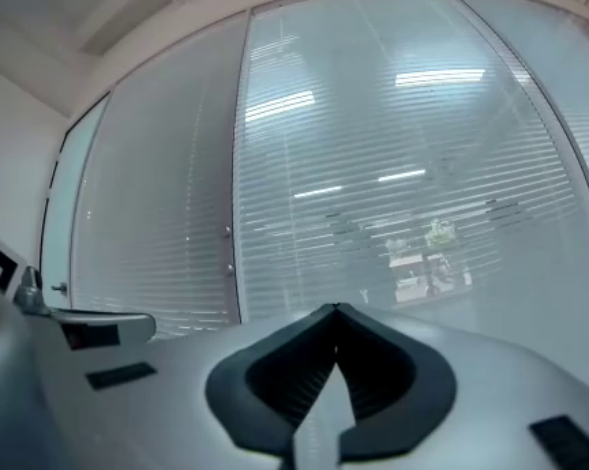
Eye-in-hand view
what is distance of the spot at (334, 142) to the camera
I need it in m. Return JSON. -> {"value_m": 0.522}
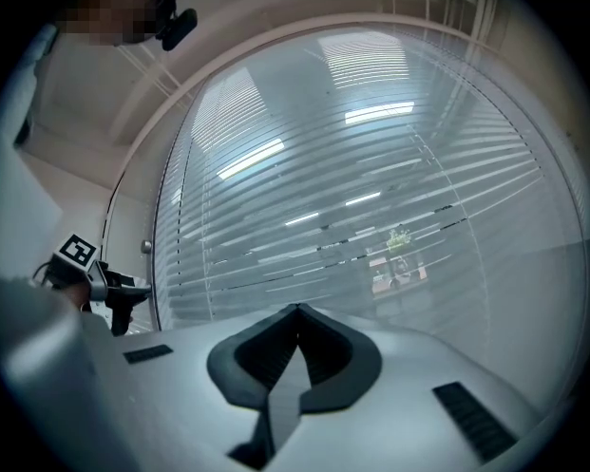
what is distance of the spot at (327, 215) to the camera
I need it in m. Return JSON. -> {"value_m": 0.151}
